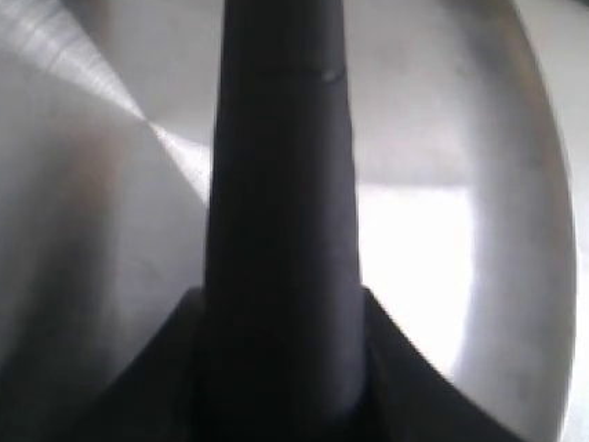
depth of the spot at pixel <421, 100>
Roughly is fine. Don't use digits. Twenty centimetres
farther from camera: the spot at pixel <312, 37> than the spot at pixel <428, 79>? Reply YES or NO. NO
the depth at the spot at pixel <544, 272>? Roughly is fine. Don't use digits. Twenty centimetres
Let me know the depth of the spot at pixel <320, 195>. Roughly is fine. Don't use digits. Nine centimetres
I need the actual distance from the spot at pixel <210, 416> to the spot at pixel <320, 195>, not the on-screen one. Roughly is fine. Don't use digits. Three centimetres
How far does the camera sit from the spot at pixel <210, 416>? Roughly is fine. Don't use digits. Eight centimetres
